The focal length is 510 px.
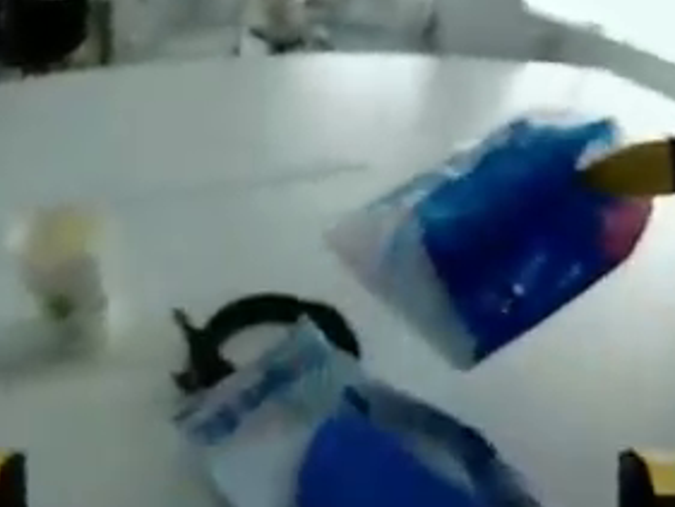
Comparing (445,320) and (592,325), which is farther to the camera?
(592,325)

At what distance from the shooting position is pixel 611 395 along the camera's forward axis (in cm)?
32.3

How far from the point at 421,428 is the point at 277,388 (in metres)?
0.09

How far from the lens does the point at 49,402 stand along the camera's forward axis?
0.858ft

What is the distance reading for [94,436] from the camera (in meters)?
0.25

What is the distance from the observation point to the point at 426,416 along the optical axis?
278 mm

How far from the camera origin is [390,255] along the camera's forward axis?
191 mm

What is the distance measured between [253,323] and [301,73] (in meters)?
0.76

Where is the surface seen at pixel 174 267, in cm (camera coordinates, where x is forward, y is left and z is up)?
(39.4, 13.1, -1.2)

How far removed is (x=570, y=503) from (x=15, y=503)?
0.28 metres

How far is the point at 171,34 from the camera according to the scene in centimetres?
198.5

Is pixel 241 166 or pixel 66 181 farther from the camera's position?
pixel 241 166

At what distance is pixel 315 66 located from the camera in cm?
104.7

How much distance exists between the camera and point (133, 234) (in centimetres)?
42.7

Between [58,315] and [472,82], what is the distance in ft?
3.45

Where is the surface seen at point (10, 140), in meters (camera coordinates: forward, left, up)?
(0.580, 0.445, 0.153)

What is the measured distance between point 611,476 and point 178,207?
427mm

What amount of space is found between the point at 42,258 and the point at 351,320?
0.21m

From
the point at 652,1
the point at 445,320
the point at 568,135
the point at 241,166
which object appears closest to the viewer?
the point at 445,320

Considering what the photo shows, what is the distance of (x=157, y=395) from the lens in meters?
0.28

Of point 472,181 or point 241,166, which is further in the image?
point 241,166

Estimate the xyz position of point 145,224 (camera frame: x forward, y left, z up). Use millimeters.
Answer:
(441, 175, 26)

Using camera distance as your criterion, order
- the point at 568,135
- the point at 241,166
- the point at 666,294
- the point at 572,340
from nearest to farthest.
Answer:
1. the point at 568,135
2. the point at 572,340
3. the point at 666,294
4. the point at 241,166
